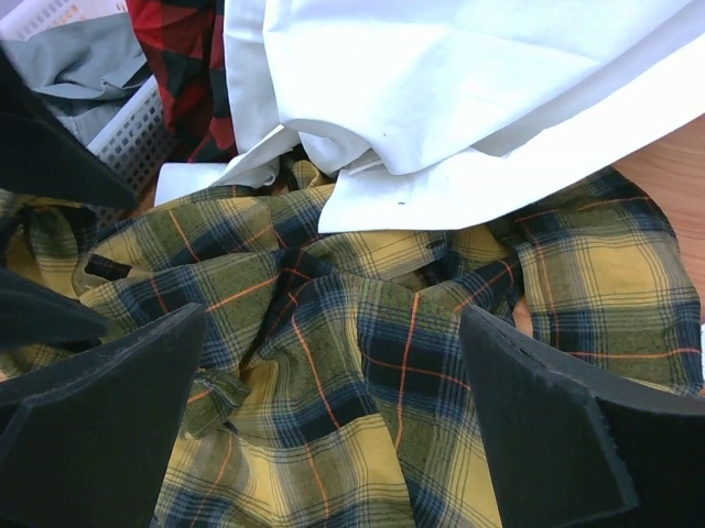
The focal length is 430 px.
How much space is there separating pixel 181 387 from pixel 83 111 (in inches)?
15.17

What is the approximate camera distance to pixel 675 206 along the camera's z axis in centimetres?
36.7

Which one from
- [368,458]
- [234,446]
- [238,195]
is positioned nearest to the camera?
[368,458]

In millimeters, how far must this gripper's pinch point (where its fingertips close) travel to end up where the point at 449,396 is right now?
126

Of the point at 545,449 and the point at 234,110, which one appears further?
the point at 234,110

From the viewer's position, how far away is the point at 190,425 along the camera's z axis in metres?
0.243

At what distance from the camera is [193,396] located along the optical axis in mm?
241

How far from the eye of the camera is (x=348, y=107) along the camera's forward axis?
0.232 meters

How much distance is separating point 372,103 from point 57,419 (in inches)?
8.09

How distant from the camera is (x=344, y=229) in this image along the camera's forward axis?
1.023ft

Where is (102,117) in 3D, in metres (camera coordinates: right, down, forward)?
(-0.231, -0.136, 0.399)

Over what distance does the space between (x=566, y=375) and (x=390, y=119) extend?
0.626 feet

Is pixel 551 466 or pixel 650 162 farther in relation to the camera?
pixel 650 162

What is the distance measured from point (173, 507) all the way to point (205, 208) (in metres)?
0.225

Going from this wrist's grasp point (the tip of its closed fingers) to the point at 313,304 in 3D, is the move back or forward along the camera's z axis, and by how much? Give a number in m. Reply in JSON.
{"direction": "forward", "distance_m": 0.121}

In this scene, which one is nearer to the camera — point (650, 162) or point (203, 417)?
point (203, 417)

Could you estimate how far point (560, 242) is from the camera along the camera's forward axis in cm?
31.5

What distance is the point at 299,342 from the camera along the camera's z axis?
0.265m

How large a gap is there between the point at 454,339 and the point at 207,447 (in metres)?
0.220

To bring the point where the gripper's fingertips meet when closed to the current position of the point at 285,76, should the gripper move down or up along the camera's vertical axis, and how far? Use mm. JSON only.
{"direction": "up", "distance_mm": 116}

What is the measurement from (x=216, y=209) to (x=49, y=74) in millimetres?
248

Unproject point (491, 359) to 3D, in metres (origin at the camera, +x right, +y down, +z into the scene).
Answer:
(0.040, 0.027, 0.119)

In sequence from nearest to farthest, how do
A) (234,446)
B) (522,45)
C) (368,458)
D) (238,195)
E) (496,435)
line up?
(496,435), (522,45), (368,458), (234,446), (238,195)

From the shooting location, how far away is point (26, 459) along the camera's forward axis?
6.9 cm

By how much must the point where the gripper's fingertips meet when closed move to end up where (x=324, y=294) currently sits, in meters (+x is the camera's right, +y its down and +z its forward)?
(-0.009, 0.001, 0.122)

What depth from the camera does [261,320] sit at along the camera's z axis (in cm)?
27.8

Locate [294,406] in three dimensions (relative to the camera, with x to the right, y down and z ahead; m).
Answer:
(-0.034, 0.091, 0.267)
